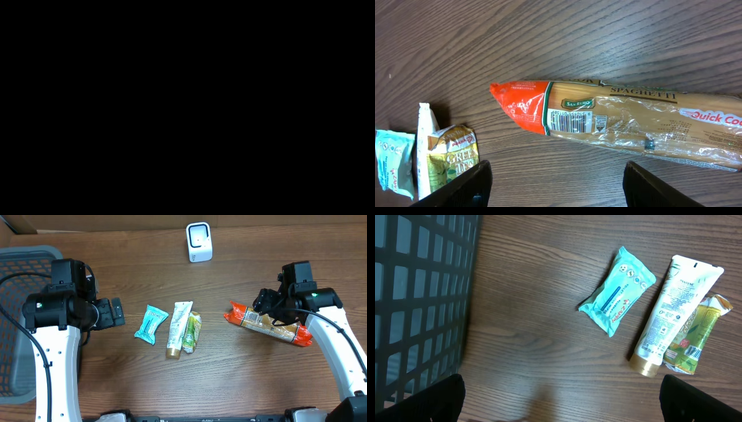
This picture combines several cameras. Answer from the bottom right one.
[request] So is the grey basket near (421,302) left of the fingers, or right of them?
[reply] Looks like left.
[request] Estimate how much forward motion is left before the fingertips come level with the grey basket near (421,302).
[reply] About 3.8 inches, forward only.
